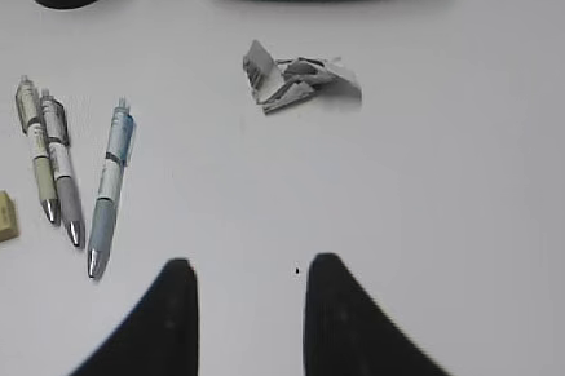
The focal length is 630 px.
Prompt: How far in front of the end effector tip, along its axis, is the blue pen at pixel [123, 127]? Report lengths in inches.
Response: 12.2 in

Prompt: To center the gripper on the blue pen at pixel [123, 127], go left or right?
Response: left

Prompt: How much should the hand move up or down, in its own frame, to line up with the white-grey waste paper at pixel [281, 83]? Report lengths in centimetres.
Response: down by 5.4 cm

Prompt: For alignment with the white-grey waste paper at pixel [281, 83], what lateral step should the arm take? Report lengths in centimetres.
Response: right by 2.5 cm

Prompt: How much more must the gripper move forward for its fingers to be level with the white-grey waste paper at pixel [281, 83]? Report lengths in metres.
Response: 0.337 m

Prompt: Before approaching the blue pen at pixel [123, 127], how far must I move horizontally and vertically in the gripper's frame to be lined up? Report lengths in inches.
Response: left by 3.3 in, down by 3.0 in

